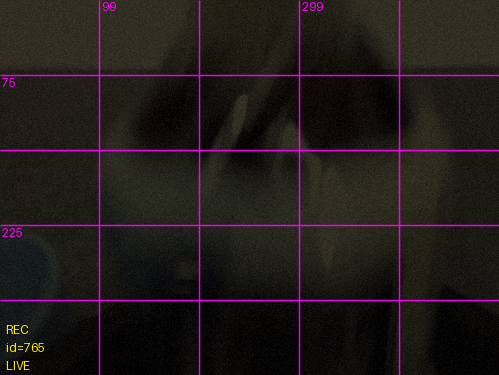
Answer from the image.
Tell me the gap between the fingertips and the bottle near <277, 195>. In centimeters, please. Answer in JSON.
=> {"result_cm": 4.2}
